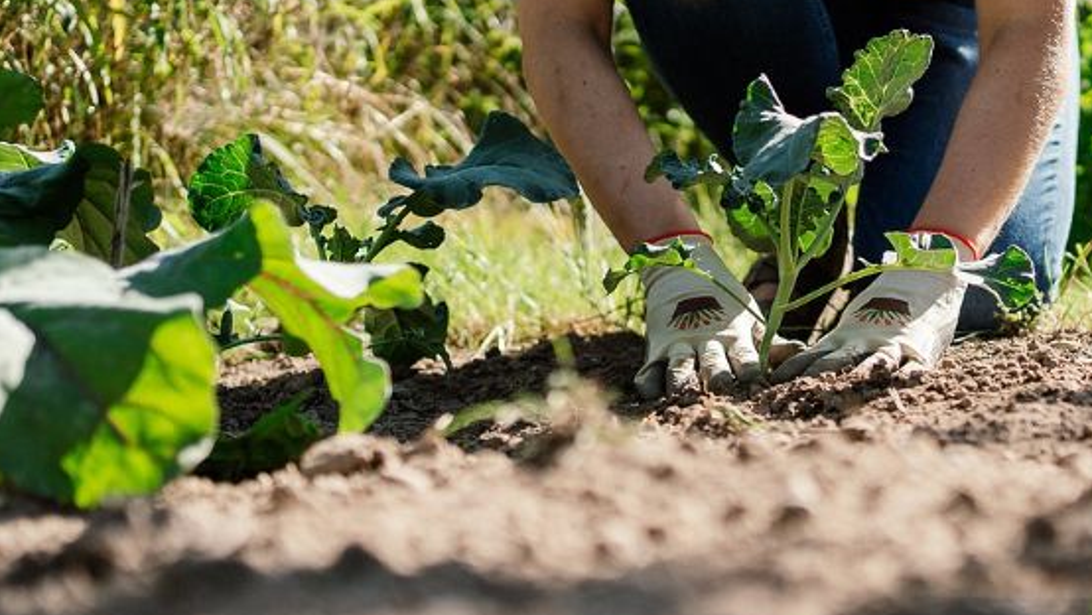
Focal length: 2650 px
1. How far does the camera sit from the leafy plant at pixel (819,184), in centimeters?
Looks like 201.5 cm.
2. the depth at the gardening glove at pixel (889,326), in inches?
It's roughly 81.5 in from the lens.
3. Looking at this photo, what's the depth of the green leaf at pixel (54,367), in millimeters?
1582 mm or so.
